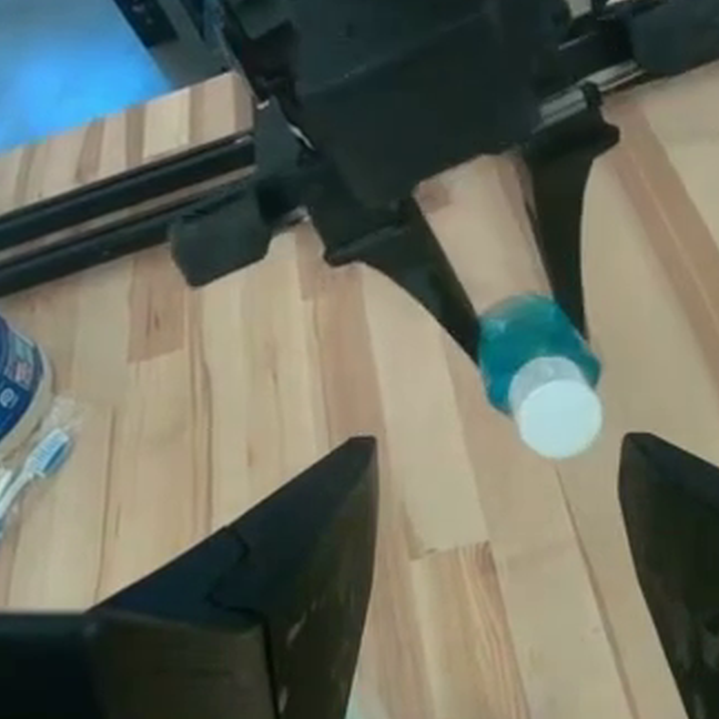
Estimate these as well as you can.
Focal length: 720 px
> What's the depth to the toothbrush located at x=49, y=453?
18.5 in
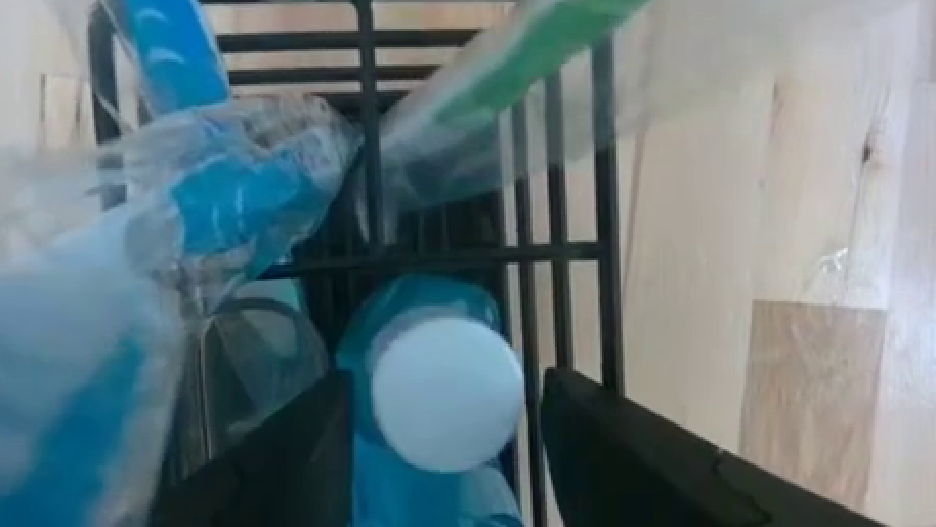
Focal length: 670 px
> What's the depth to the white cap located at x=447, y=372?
3.6 in
